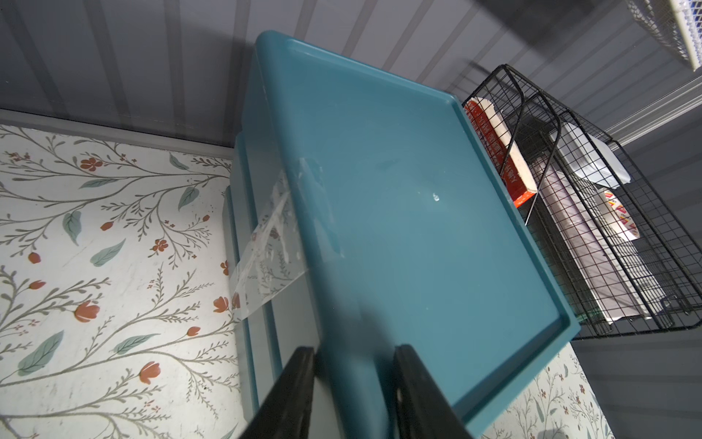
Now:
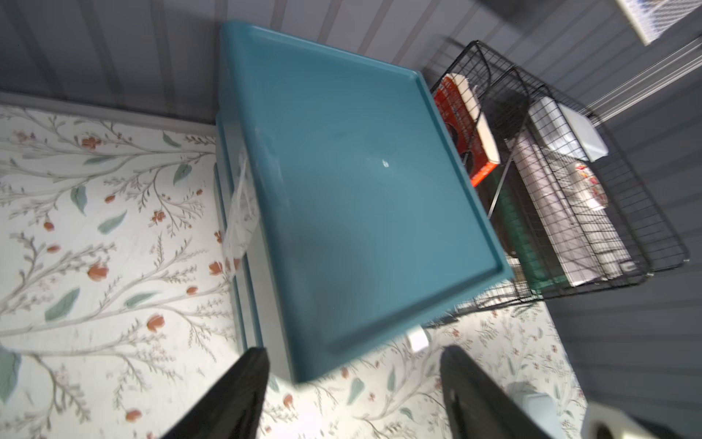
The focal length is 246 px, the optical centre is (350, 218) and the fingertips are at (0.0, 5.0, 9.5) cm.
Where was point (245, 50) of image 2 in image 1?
[283, 66]
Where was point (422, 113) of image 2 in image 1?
[463, 141]
